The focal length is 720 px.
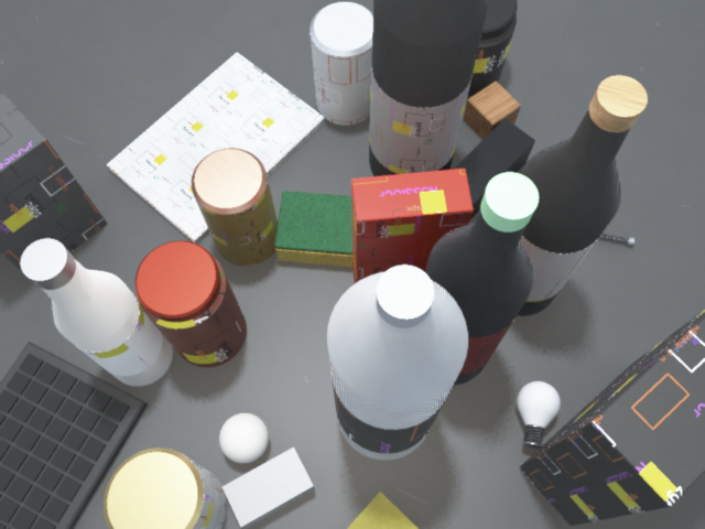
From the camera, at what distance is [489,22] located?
0.704m

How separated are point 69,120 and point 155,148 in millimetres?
111

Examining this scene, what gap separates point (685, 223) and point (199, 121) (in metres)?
0.519

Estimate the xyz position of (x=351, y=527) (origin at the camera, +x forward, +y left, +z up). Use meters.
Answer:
(0.589, 0.000, -0.216)

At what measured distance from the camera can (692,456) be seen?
17.08 inches

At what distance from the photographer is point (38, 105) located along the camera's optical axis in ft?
2.610

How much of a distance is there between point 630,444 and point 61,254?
0.381 meters

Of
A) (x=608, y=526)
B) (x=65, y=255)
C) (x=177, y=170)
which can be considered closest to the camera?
(x=65, y=255)

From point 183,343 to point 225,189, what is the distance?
13.5 centimetres

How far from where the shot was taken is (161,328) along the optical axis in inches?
22.75

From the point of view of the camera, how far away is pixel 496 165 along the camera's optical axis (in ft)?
2.334

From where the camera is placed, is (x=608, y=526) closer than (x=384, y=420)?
No

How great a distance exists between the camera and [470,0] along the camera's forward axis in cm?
52.5

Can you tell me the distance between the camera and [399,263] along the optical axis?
2.017ft

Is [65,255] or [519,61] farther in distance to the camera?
[519,61]

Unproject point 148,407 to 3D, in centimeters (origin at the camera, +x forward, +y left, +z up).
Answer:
(66.4, 18.9, -13.2)

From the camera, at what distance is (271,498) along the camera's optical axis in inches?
23.87
